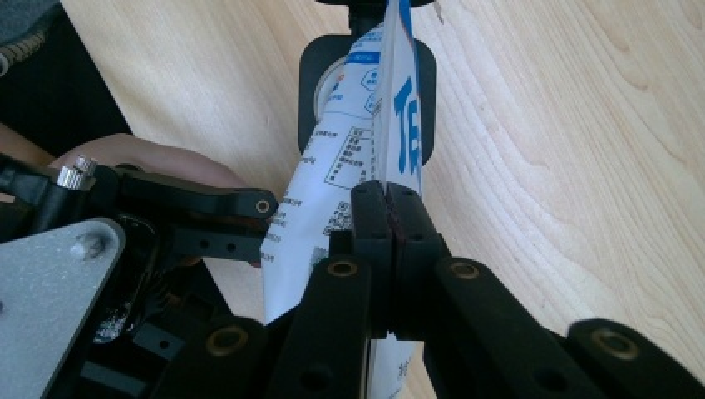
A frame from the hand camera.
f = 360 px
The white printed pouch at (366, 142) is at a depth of fourteen centimetres.
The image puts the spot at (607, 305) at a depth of twenty-eight centimetres.
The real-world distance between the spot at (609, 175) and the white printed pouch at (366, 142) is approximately twenty-four centimetres.
